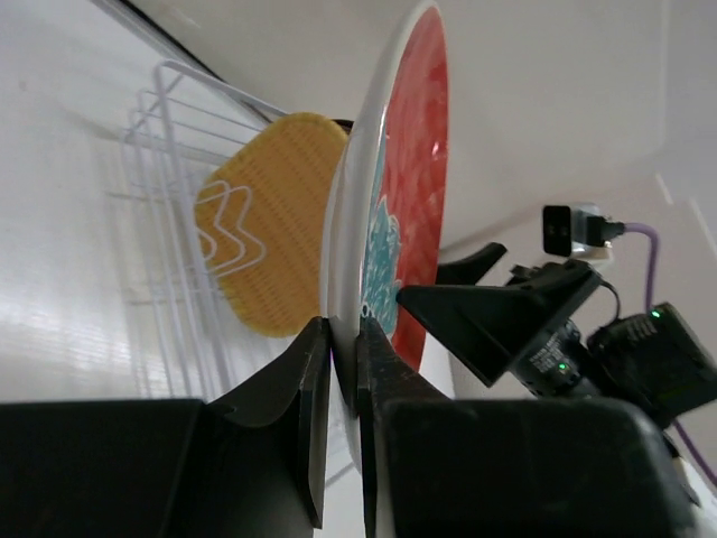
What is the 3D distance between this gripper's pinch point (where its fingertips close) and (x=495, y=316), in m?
0.152

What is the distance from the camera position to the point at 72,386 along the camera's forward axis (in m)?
0.344

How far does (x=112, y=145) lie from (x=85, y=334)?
200 mm

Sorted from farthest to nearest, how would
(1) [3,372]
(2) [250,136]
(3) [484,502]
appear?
1. (2) [250,136]
2. (1) [3,372]
3. (3) [484,502]

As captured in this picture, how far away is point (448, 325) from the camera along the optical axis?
0.273 m

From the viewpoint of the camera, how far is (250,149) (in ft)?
1.509

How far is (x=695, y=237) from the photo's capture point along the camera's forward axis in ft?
2.715

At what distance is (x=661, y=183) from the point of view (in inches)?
34.95

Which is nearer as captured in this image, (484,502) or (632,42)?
(484,502)

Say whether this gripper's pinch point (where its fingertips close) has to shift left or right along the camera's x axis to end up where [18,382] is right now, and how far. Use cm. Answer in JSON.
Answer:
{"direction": "left", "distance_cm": 24.4}

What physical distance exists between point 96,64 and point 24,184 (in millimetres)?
177

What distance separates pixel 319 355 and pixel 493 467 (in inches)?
3.03

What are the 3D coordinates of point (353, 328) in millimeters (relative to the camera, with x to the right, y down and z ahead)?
(-3, 16, 131)

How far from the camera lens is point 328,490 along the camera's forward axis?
0.541 metres

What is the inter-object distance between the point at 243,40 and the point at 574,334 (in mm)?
540

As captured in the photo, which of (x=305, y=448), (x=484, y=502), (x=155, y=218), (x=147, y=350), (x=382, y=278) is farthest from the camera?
(x=155, y=218)

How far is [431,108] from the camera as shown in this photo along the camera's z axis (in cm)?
23.3

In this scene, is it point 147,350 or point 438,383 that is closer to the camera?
point 147,350

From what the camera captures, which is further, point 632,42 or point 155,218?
point 632,42

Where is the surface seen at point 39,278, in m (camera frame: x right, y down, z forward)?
(-0.259, 0.003, 0.349)

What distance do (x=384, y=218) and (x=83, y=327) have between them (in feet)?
0.968

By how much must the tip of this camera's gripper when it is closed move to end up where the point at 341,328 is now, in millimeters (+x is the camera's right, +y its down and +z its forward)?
(0, 0, -17)

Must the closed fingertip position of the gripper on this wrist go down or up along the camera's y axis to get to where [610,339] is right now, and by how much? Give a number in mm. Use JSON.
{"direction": "down", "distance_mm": 28}

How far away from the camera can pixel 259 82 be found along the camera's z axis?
63.7 centimetres

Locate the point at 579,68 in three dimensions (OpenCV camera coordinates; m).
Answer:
(0.344, -0.326, 0.686)

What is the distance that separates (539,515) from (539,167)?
0.965m

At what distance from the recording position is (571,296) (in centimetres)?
27.4
